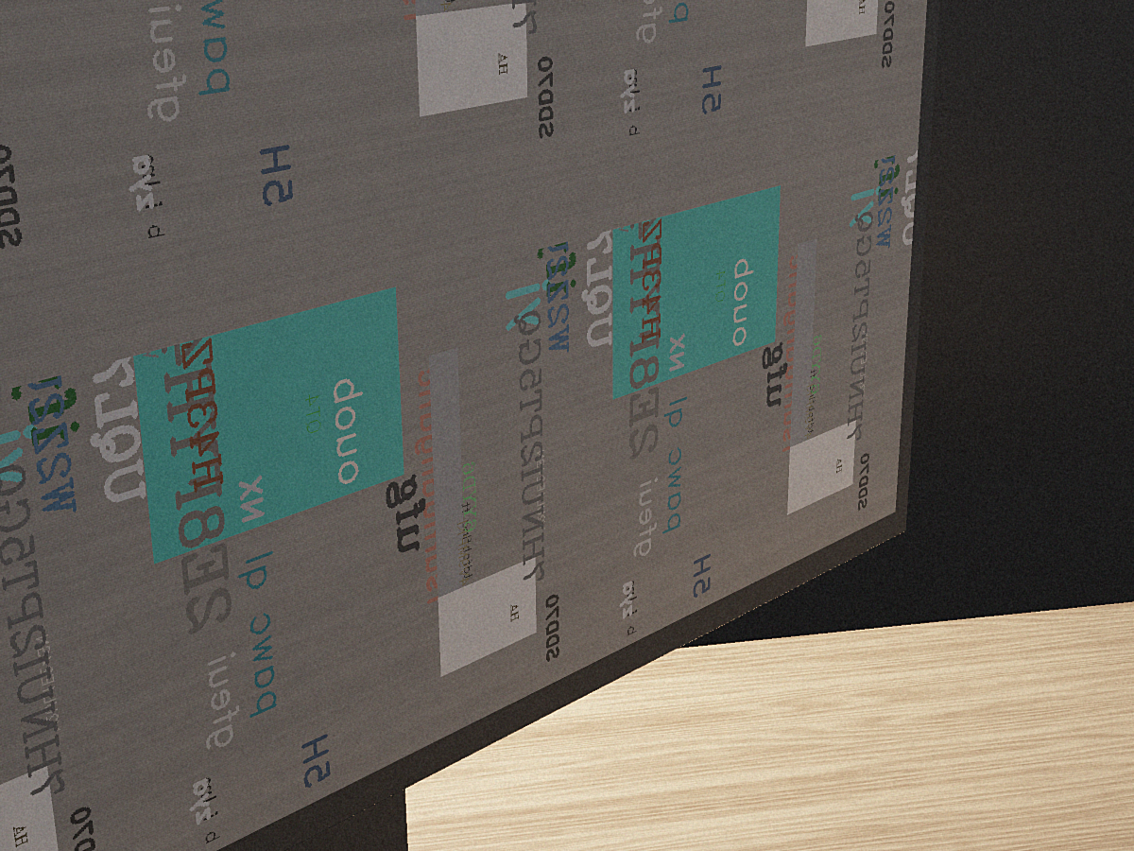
Prompt: The spot at [334, 701] — depth?
Response: 48.9 centimetres.

Prompt: Tell me the distance from the camera to the spot at [1047, 162].
Response: 108.8 centimetres.

Prompt: What distance separates the spot at [236, 532] from the camera?
Response: 45.0 centimetres.

Prompt: Is it the case that the spot at [864, 537] lies farther from the camera than the spot at [576, 671]? Write 1 for yes and 0 for no.
Response: 1

Prompt: If I'm looking through this camera, how far away is the spot at [343, 841]?
Response: 52.0 centimetres.

